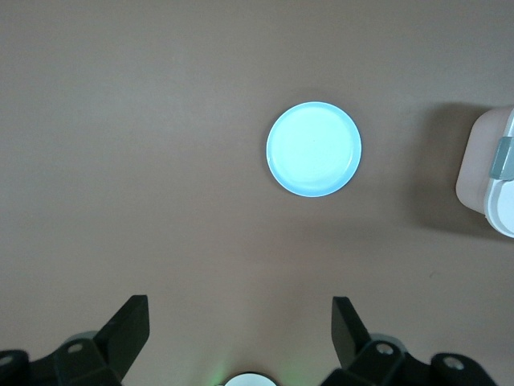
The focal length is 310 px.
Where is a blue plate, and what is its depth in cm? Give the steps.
Location: (313, 148)
Edge pixels: (314, 101), (314, 196)
Span in the image = 196 - 101 = 95 px
Actual span: about 18.6 cm
Distance = focal length * actual span / span in the image = 310 * 18.6 / 95 = 60.7 cm
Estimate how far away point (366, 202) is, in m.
0.64
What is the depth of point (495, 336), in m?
0.69
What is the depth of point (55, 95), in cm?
63.2
